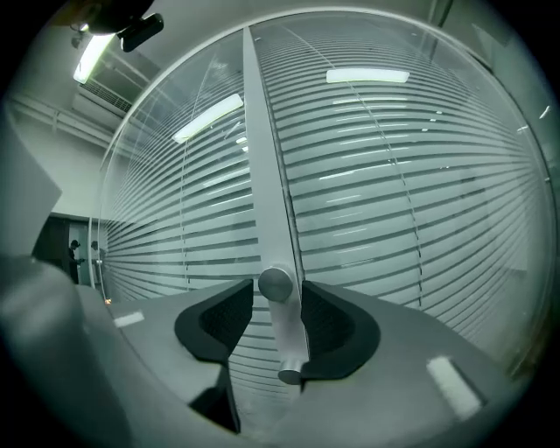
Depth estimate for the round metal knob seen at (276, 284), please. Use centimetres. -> 10.5
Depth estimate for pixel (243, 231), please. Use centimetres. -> 17.0
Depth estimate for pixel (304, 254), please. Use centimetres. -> 15.1
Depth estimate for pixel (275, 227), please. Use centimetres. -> 12.5
